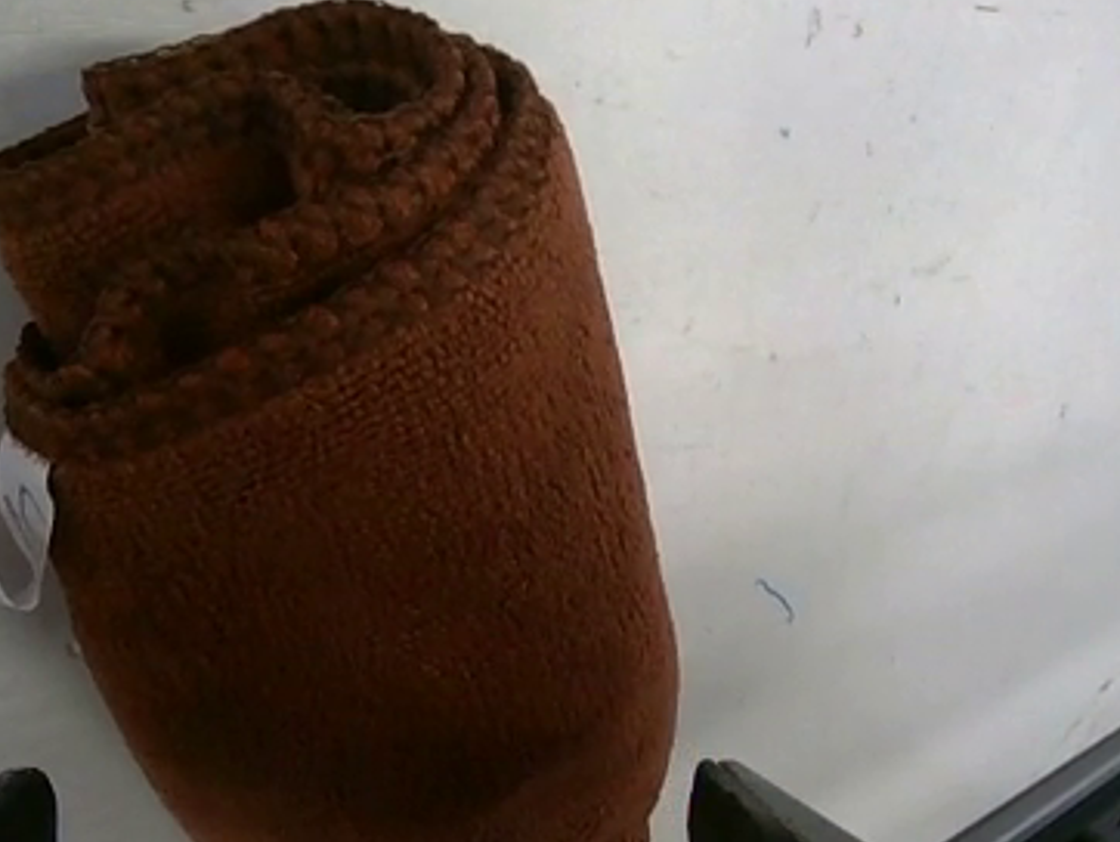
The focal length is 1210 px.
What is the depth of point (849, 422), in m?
0.297
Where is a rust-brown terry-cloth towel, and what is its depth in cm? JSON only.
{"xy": [314, 376], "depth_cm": 12.0}
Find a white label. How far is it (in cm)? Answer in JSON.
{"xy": [26, 506], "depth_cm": 13.2}
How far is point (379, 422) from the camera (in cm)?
12.4
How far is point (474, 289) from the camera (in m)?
0.122
